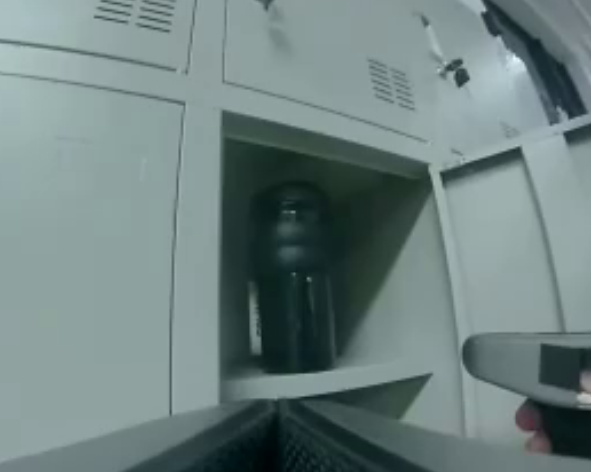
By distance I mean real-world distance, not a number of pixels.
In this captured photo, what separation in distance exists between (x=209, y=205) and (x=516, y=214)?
0.989 feet

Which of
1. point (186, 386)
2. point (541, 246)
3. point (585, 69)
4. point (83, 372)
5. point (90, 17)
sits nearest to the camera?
point (83, 372)

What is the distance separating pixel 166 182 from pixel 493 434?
386mm

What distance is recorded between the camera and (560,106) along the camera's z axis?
372.9 centimetres

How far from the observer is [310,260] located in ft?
1.164

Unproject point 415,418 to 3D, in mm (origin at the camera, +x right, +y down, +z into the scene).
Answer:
(148, 222, 386)

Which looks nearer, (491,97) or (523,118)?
(491,97)

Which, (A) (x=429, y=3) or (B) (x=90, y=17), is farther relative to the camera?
(A) (x=429, y=3)

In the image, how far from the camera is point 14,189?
18.0 cm

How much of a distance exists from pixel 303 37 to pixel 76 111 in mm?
249

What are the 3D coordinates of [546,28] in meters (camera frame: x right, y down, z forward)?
(3.699, -3.003, 4.015)

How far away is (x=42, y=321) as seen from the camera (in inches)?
6.73

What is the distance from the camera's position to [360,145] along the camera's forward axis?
0.340 metres

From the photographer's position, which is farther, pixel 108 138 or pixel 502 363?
pixel 108 138

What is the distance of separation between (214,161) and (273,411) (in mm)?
195

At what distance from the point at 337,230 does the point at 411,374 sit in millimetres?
270

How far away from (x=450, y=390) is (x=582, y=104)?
20.732 feet

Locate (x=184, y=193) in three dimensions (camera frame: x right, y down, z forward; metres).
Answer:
(-0.078, -0.030, 0.235)

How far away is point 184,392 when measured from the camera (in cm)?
20.0

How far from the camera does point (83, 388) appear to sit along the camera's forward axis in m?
0.172

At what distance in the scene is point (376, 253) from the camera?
48.5 centimetres

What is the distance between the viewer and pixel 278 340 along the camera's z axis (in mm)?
343

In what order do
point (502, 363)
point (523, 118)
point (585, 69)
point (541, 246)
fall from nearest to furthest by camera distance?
point (502, 363)
point (541, 246)
point (523, 118)
point (585, 69)
